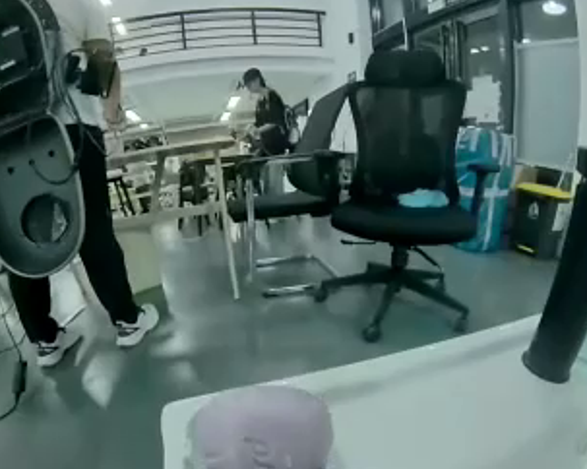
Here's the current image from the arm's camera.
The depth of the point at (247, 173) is 4.1 feet.
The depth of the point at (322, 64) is 17.9 feet.
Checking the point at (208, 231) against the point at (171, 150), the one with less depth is the point at (171, 150).
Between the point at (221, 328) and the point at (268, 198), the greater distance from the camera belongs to the point at (268, 198).
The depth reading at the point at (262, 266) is 6.0 feet.
